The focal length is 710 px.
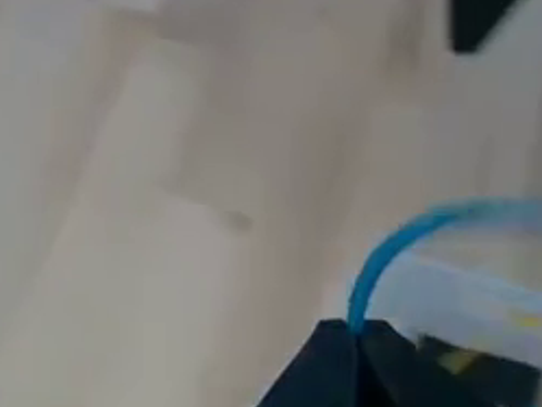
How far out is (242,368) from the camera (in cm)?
33.4

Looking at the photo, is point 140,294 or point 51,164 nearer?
point 140,294

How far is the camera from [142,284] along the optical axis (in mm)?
352

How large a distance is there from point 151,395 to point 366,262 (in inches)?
4.96

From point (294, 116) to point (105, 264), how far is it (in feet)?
0.440

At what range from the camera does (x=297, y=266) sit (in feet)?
1.179

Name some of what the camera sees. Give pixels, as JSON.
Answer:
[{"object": "blue band", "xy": [477, 275]}]

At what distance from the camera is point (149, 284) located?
353mm

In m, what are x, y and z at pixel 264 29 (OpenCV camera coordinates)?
(-0.004, -0.105, 0.430)

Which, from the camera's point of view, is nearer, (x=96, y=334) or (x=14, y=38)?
(x=96, y=334)

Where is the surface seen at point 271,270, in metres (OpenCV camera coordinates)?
(0.000, 0.035, 0.358)

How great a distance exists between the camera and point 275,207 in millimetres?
374

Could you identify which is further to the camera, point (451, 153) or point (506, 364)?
point (451, 153)

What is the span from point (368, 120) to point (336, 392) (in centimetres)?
33.5

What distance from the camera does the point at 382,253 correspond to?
364 mm

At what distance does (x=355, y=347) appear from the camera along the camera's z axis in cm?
9.3

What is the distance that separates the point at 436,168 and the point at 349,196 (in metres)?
0.052

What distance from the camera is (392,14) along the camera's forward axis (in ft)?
1.441
